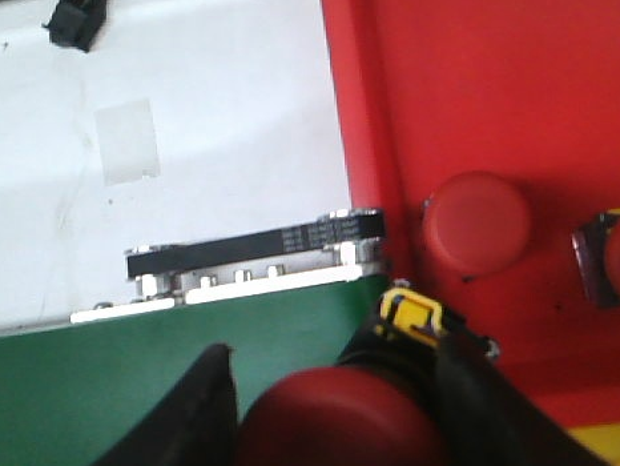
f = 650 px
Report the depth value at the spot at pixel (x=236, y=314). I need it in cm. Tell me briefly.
The spot at pixel (x=236, y=314) appears at a camera distance of 25.3 centimetres.
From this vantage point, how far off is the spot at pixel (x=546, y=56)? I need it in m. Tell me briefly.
Seen from the camera, the spot at pixel (x=546, y=56) lies at a depth of 0.306 metres.
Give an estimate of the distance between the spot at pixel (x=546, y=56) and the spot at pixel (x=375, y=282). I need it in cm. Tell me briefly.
The distance from the spot at pixel (x=546, y=56) to the spot at pixel (x=375, y=282) is 14.7 centimetres.
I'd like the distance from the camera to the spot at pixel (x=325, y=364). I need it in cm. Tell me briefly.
The estimated depth of the spot at pixel (x=325, y=364) from the camera is 24.7 centimetres.
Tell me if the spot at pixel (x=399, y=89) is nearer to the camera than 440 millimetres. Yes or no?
yes
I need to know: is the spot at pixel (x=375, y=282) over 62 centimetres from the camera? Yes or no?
no
